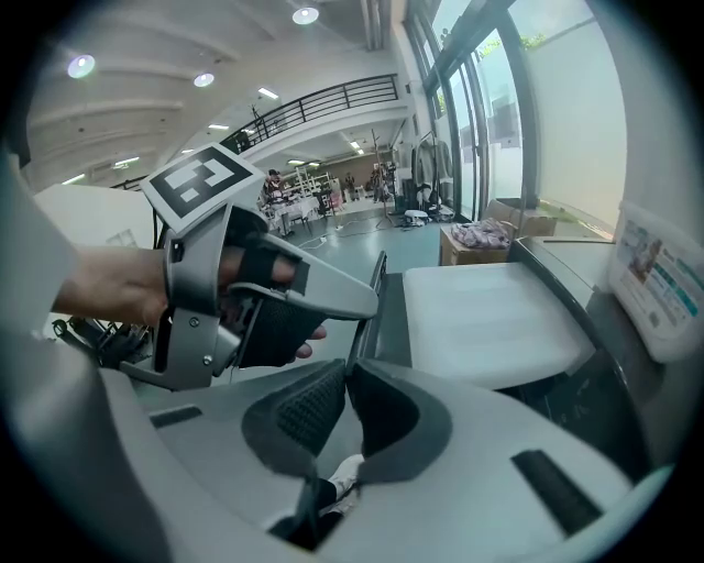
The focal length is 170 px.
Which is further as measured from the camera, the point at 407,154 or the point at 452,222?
the point at 407,154

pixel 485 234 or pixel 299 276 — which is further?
pixel 485 234

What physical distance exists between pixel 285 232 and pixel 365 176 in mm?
3056

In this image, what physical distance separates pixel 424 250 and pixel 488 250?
1218 millimetres

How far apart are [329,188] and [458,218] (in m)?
3.93

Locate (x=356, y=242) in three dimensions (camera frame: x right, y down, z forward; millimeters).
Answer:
(123, -631, 2797)

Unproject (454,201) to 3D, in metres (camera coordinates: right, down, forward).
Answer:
(1.821, -1.344, 2.443)

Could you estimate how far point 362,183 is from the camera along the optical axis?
15.868ft

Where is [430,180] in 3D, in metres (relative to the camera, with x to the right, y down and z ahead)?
(1.393, -1.696, 2.449)

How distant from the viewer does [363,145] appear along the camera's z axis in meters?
4.40

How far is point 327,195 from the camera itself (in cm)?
492.7

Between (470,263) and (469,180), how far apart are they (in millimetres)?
1972

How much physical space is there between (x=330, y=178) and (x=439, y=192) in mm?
3631

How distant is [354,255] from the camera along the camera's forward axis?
2395mm

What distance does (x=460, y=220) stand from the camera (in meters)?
2.43

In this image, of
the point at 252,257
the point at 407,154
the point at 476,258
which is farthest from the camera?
the point at 407,154

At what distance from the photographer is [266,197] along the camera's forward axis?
11.842 feet

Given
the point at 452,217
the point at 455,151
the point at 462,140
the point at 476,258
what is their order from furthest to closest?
1. the point at 452,217
2. the point at 455,151
3. the point at 462,140
4. the point at 476,258

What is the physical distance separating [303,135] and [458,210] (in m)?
4.41

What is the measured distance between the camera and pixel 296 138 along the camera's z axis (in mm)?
3723

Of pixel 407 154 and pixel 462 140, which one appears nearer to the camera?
pixel 462 140

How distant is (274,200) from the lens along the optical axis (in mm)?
3630

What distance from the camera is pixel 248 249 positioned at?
0.09 metres
